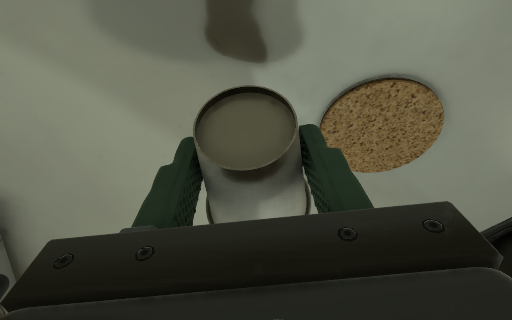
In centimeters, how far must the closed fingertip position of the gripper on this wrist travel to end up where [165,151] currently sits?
15.8

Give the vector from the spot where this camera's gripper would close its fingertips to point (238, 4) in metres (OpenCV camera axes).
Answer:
(-0.009, -0.095, 0.026)

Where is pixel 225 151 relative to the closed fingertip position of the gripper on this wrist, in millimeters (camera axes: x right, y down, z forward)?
(-10, 4, -42)

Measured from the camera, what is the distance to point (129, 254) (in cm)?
7.2

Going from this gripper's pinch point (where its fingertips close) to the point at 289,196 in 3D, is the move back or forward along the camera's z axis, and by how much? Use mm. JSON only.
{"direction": "back", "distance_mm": 25}

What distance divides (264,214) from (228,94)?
6.1 centimetres

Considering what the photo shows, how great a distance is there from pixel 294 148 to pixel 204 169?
0.04 meters

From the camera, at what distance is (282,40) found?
8.03 inches

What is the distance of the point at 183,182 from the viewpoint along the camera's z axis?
0.12m

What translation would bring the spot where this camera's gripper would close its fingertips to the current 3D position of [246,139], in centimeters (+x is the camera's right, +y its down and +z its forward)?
(-0.1, -0.1, -3.9)

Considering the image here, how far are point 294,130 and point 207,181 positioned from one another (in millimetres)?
46

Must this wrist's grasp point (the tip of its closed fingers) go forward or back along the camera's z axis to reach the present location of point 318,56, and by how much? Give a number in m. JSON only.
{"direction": "forward", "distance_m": 0.046}

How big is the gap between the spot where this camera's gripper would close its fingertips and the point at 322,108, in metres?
0.10

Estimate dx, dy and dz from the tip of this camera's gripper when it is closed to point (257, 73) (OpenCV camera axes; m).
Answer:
(0.004, -0.060, 0.060)

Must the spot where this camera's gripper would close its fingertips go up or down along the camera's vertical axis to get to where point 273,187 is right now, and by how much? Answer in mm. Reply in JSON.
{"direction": "down", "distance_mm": 20}

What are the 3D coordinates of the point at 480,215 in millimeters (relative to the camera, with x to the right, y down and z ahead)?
(250, 62, 318)

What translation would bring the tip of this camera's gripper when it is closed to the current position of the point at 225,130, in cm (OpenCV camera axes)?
(-1.1, -0.5, -3.6)

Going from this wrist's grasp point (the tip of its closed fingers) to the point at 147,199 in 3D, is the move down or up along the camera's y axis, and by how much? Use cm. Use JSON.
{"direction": "down", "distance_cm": 2.4}

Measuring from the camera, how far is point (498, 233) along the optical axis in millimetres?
467

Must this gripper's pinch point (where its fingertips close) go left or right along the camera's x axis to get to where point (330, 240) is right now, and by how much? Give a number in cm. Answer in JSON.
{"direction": "right", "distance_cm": 2.1}
